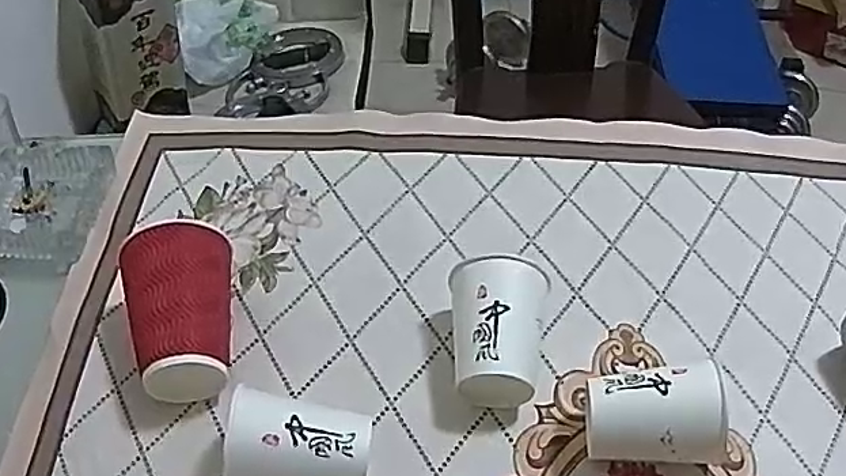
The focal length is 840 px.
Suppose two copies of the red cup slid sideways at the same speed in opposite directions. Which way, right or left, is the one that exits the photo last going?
right
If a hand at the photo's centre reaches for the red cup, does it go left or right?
left
